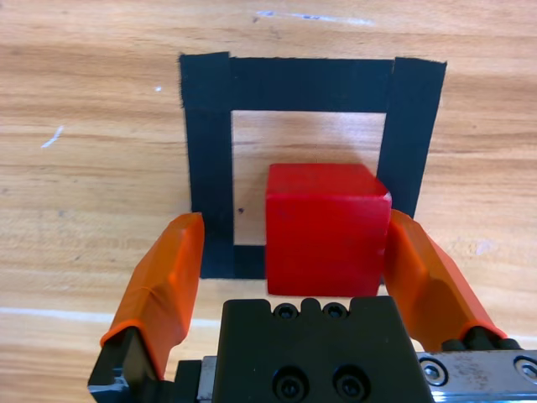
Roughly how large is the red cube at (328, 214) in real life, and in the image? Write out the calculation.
Actual size ≈ 5.2 cm
Edge pixels: (328, 164), (328, 295)
Size in the image = 295 - 164 = 131 px
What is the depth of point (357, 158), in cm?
14.0
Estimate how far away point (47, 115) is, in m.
0.139
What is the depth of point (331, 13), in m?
0.120
